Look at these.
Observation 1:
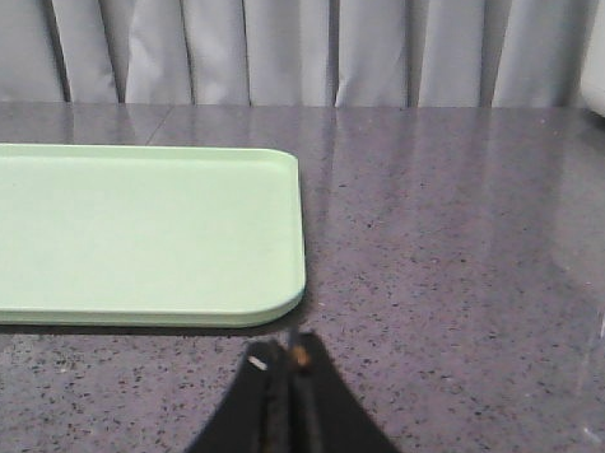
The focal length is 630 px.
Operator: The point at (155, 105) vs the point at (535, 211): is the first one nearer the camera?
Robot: No.
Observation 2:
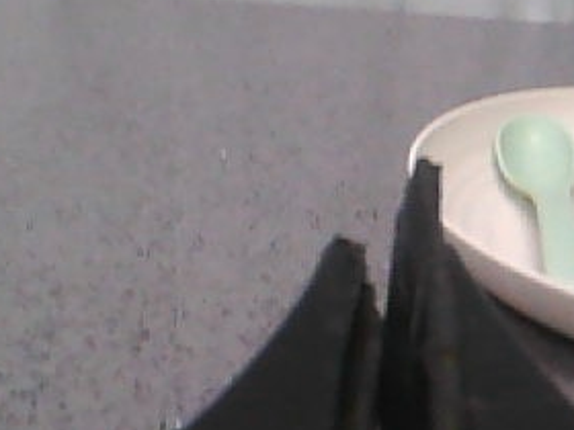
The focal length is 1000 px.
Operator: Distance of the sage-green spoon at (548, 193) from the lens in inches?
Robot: 15.8 in.
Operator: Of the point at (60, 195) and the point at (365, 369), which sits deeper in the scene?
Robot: The point at (60, 195).
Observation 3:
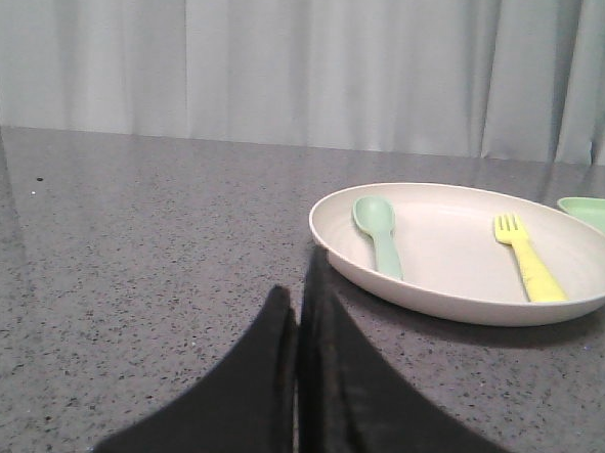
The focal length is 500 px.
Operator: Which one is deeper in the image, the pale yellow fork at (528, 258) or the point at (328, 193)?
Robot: The point at (328, 193).
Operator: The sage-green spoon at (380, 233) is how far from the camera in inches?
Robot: 16.1 in.
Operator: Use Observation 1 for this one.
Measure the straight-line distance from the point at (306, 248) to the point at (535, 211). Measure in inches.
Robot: 6.9 in.
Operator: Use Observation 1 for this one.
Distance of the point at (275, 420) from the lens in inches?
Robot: 3.4 in.
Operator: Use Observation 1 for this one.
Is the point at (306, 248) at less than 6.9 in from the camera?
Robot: No.
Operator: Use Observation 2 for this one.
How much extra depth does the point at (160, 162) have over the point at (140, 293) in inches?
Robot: 4.3 in.
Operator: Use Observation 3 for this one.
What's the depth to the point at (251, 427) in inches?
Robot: 2.5 in.
